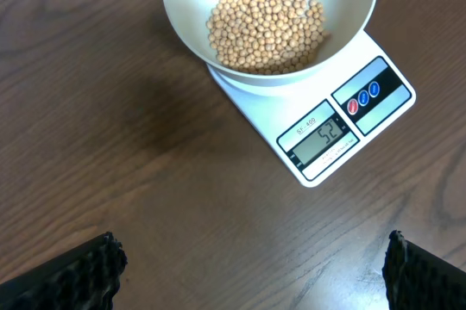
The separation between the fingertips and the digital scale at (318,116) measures 21.4 centimeters.
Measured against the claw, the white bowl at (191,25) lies left.
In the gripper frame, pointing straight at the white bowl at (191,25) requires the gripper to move up.
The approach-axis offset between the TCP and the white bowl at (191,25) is 20.5 centimeters.
